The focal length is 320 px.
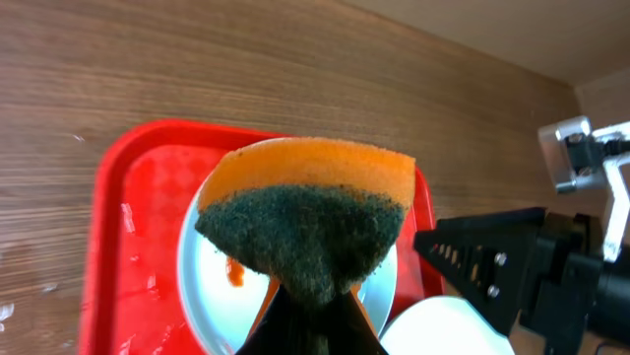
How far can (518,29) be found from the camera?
18.81 inches

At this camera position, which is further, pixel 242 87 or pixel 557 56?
pixel 557 56

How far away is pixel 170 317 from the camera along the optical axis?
0.209m

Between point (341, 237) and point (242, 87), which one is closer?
point (341, 237)

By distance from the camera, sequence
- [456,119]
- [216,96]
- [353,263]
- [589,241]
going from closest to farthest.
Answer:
[353,263], [589,241], [216,96], [456,119]

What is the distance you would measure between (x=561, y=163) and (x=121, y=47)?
30.3 cm

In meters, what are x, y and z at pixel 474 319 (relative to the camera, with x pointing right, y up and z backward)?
(0.156, -0.143, -0.321)

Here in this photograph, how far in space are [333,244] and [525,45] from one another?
59.2 cm

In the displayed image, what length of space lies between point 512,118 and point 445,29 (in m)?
0.178

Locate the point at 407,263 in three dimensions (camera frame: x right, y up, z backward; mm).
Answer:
(85, -84, -317)

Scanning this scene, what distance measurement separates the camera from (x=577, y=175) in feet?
0.557

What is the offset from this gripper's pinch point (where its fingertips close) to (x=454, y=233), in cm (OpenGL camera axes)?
(8.8, -0.2, -11.3)

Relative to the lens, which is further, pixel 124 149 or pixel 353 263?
pixel 124 149

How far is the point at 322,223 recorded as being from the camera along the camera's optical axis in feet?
0.280

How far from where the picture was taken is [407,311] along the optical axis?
27.6cm

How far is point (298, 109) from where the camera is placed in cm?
30.3

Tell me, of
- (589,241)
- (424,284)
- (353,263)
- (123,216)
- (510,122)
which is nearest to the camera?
(353,263)

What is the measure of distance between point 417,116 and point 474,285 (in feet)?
0.780

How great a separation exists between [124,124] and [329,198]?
0.667 ft

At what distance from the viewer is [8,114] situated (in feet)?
0.639

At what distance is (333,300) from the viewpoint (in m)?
0.074

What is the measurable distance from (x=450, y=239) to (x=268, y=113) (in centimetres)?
18.0

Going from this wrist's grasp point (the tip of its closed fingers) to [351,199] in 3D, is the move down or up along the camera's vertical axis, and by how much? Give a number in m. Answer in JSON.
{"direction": "up", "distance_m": 0.028}

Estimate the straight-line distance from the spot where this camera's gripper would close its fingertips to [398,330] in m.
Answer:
0.214

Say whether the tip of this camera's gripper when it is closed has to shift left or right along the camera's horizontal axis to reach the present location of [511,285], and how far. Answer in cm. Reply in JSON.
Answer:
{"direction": "right", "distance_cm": 10.7}

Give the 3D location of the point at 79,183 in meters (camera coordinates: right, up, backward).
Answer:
(-0.156, -0.003, -0.203)

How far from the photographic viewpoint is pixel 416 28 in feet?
1.423
